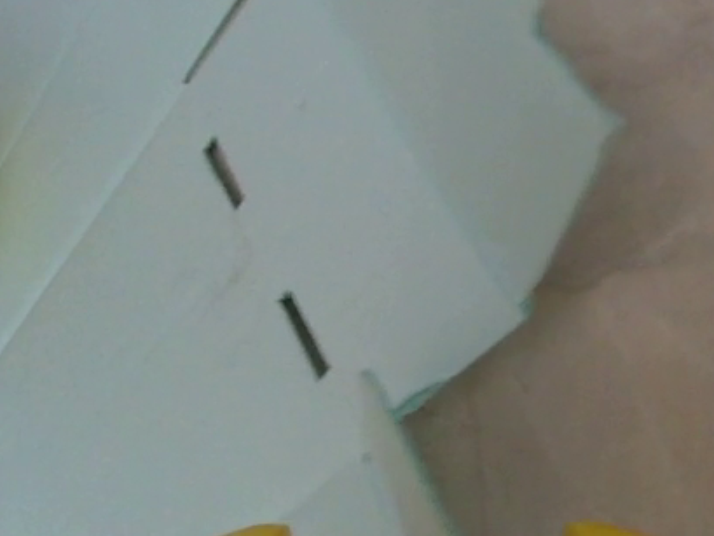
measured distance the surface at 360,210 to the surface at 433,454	5 centimetres.
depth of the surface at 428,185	14 centimetres.
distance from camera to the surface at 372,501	14 centimetres.
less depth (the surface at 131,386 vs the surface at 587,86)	The surface at 587,86.
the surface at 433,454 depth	14 centimetres.
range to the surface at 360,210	14 centimetres.
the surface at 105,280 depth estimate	19 centimetres.
